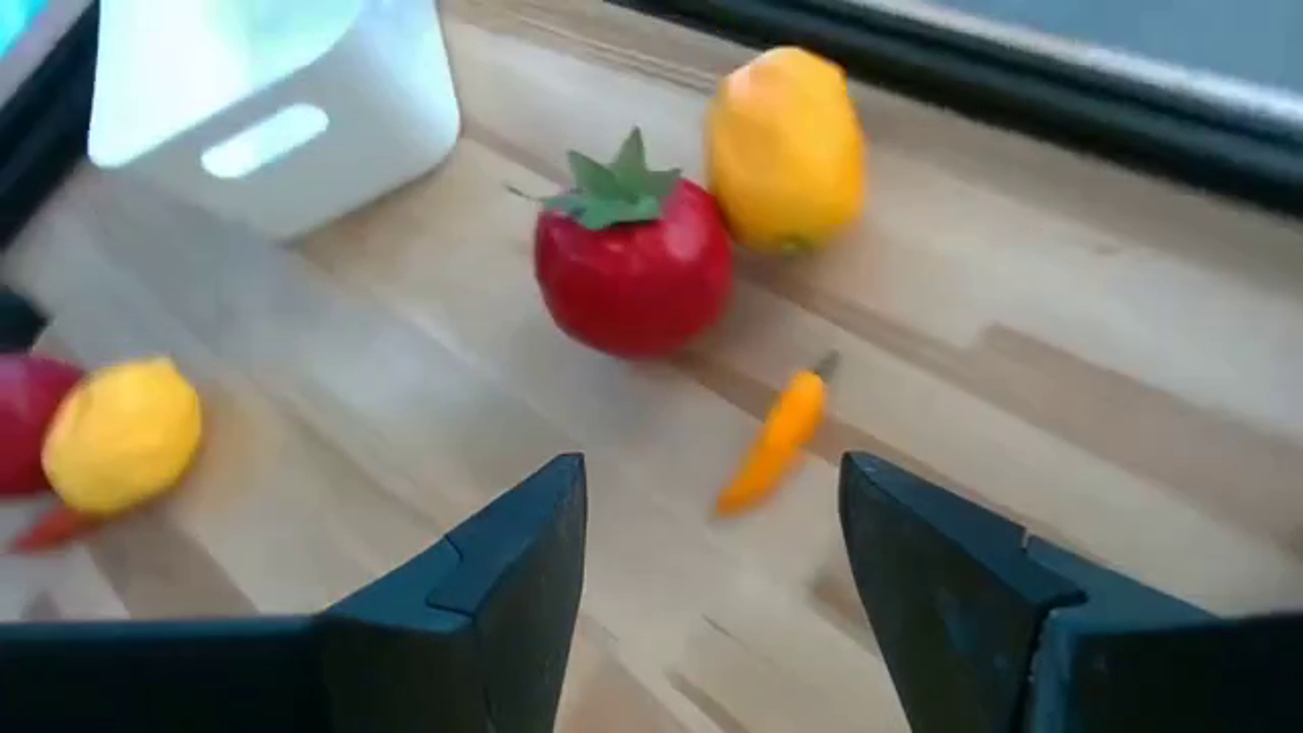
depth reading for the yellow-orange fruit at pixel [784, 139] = 20.8 centimeters.
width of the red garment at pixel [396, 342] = Not in the image.
